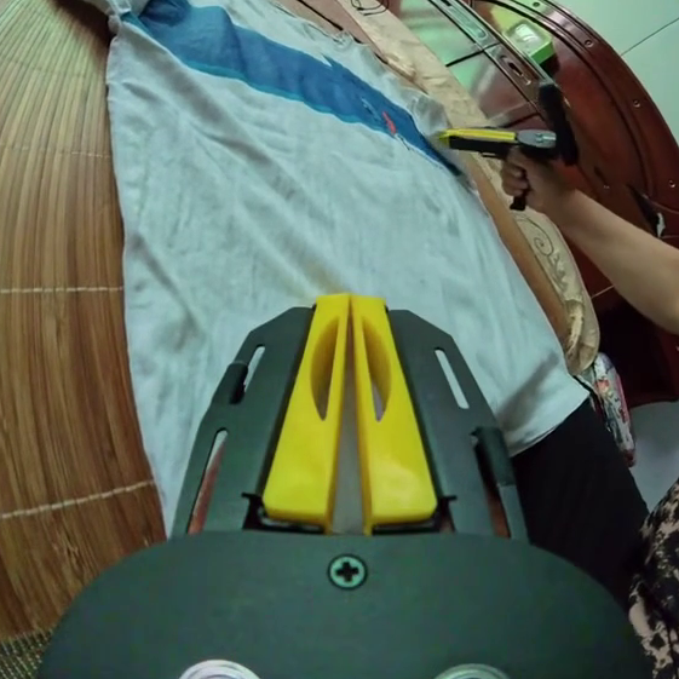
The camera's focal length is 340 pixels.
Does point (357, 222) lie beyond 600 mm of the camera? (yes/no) No
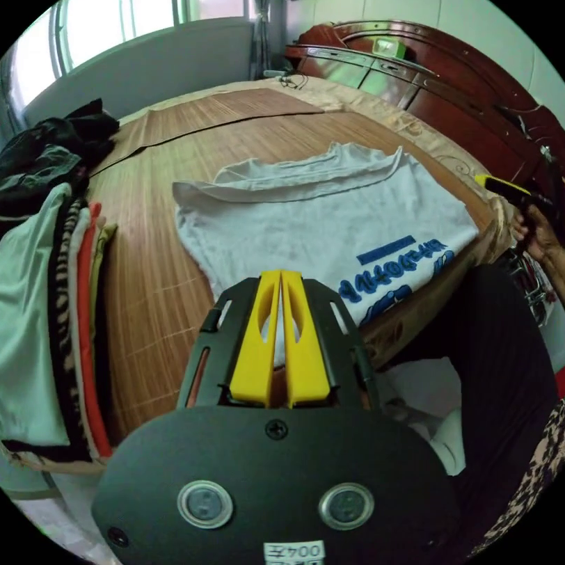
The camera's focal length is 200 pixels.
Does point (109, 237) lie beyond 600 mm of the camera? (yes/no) No
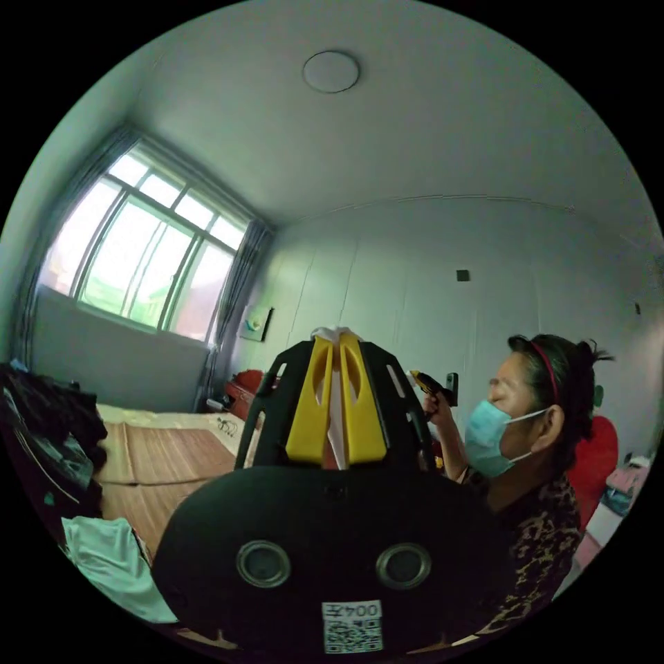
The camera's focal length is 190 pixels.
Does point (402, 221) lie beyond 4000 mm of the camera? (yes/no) No
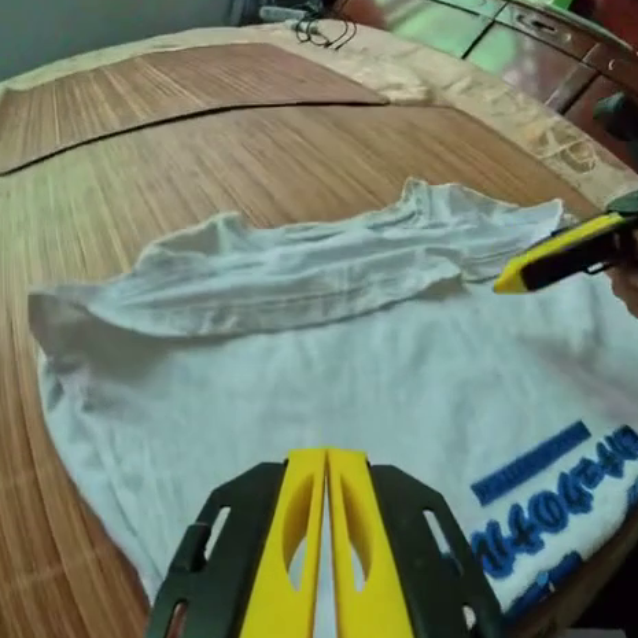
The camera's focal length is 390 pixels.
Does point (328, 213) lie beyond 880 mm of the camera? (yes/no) No
